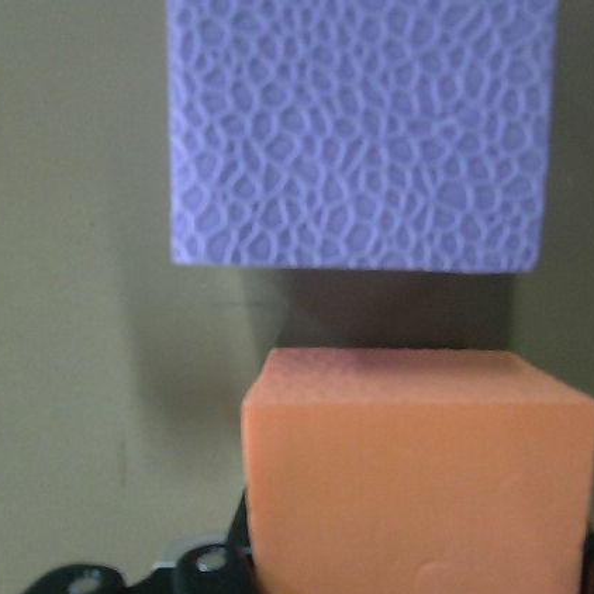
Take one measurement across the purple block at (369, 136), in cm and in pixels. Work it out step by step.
True size ≈ 5.8 cm
Edges: (171, 136), (546, 136)
Size in the image = 546 - 171 = 375 px
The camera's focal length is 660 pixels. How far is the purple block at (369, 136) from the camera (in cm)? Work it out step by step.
Distance = focal length × true size / size in the image = 660 × 5.8 / 375 = 10.2 cm
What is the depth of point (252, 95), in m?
0.101
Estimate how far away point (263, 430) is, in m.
0.105
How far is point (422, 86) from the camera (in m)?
0.101
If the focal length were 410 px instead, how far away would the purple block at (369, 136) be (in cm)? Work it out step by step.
Distance = focal length × true size / size in the image = 410 × 5.8 / 375 = 6.3 cm
